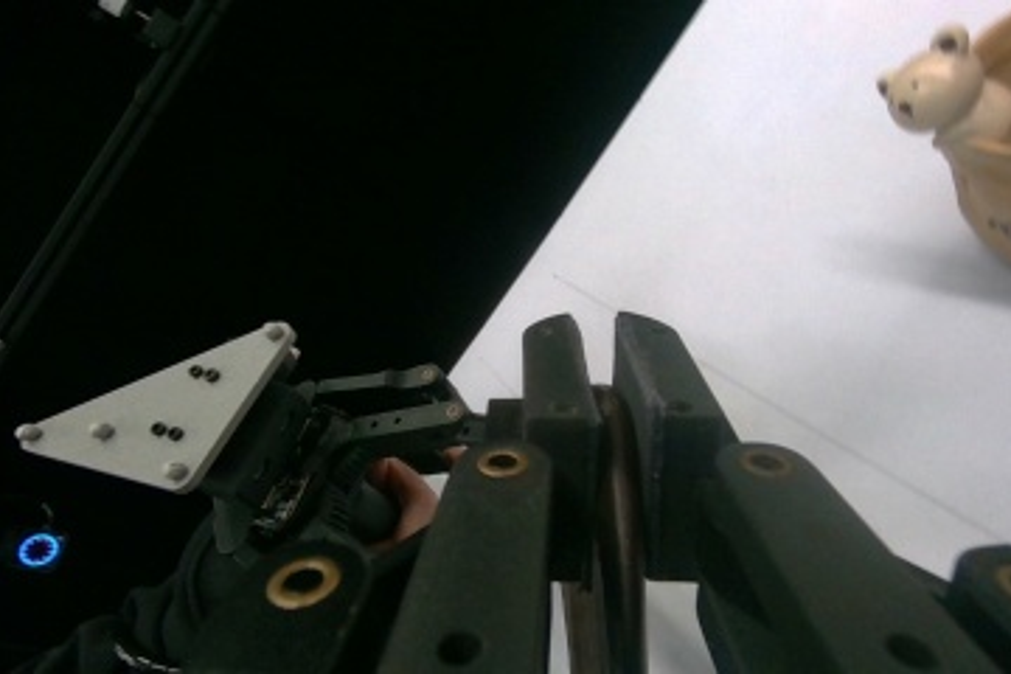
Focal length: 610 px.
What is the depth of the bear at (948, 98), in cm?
19.3
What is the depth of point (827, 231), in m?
0.322
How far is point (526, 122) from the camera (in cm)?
114.7
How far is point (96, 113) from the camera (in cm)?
88.4
